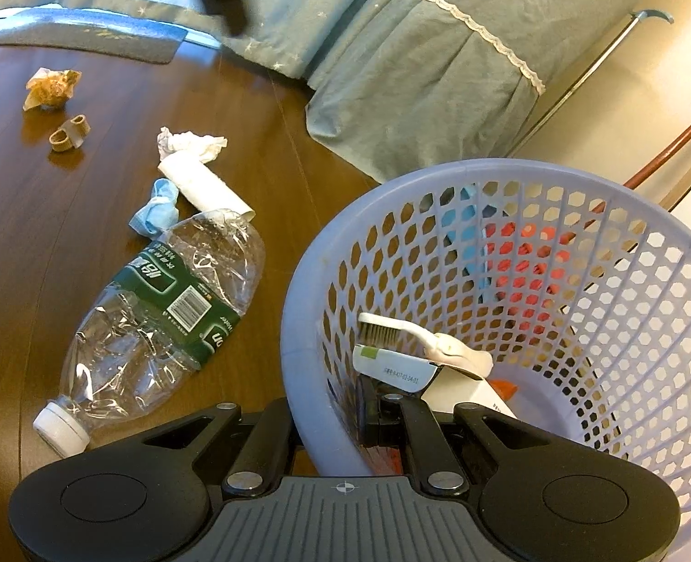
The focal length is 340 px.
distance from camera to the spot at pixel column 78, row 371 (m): 0.14
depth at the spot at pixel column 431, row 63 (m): 0.52
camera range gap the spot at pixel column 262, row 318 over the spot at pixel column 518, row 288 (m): 0.04
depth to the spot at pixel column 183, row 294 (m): 0.21
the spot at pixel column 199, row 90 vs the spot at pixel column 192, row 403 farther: spot at pixel column 199, row 90
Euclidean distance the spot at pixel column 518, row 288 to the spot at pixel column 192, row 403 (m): 0.24
